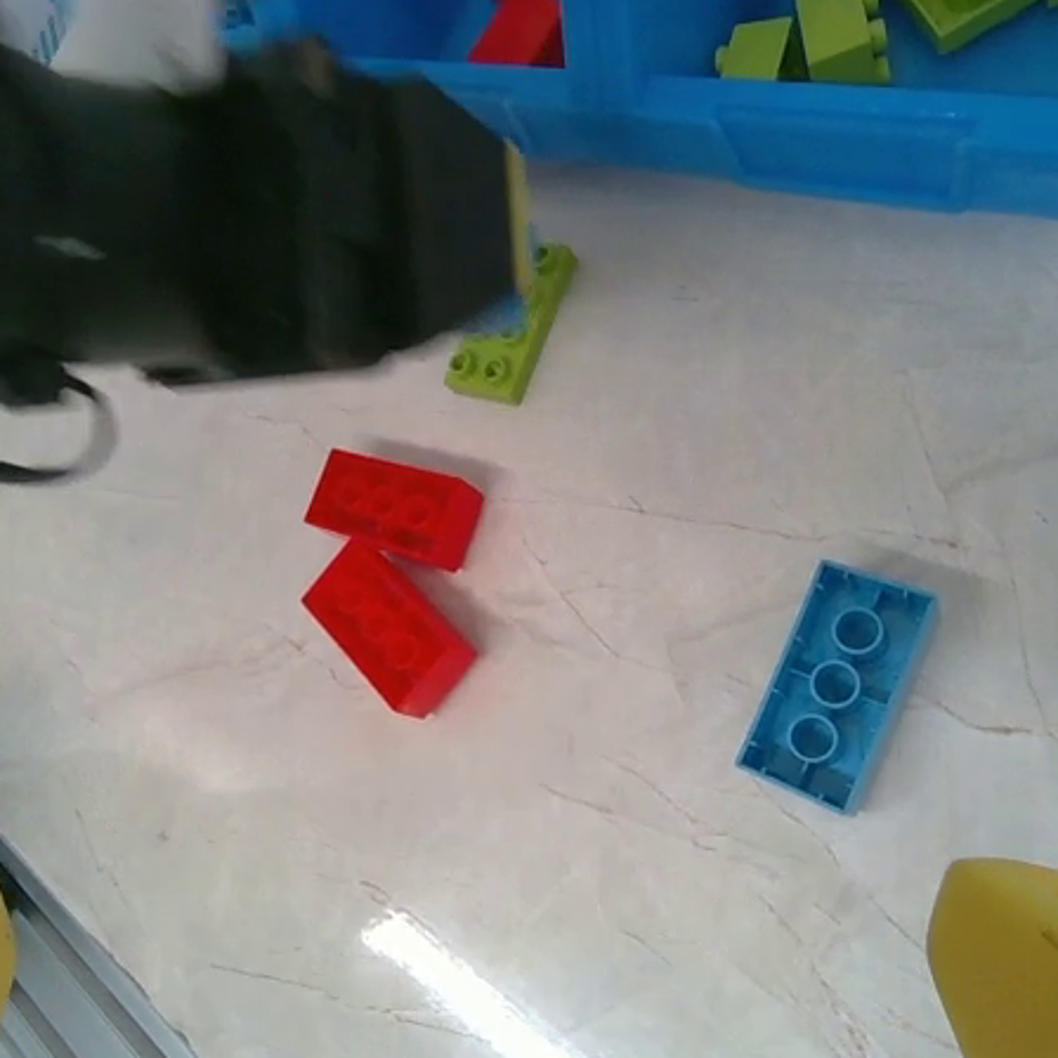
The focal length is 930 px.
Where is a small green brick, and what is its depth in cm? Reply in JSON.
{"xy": [763, 50], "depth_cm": 30.2}
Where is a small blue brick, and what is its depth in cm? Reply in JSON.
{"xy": [858, 641], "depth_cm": 25.5}
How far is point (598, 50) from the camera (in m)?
0.292
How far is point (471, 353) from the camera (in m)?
0.360
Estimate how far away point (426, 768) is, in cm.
33.2
